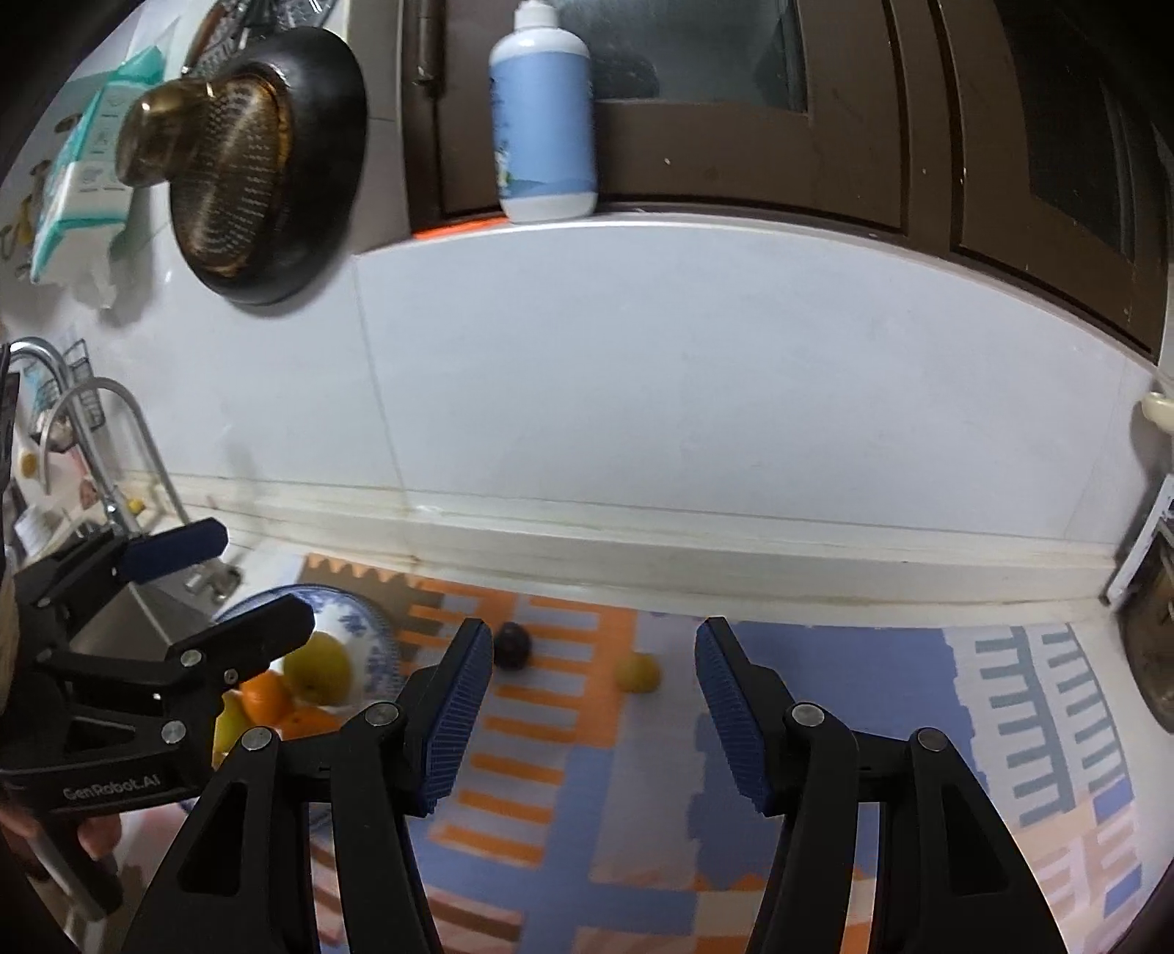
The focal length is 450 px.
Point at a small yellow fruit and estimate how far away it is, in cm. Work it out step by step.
Location: (636, 672)
Edge pixels: (615, 672), (661, 672)
Size in the image = 661 - 615 = 46 px
True size ≈ 2.6 cm
Distance from the camera = focal length · true size / size in the image = 450 · 2.6 / 46 = 25.4 cm
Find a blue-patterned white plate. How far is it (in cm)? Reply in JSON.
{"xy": [376, 646], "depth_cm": 26.9}
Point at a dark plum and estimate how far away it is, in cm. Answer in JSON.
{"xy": [511, 644], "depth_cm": 26.2}
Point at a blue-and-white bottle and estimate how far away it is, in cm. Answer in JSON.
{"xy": [543, 124], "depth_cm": 18.1}
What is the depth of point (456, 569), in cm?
34.7
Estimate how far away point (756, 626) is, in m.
0.28
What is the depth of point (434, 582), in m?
0.33
